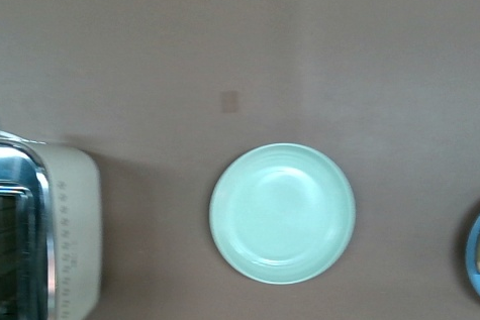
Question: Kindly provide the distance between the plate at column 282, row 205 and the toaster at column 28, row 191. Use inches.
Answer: 13.0 in

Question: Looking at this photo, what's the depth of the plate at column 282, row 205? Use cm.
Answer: 56.1 cm

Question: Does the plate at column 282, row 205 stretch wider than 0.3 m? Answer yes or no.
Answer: No

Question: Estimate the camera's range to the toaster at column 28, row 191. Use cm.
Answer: 38.4 cm

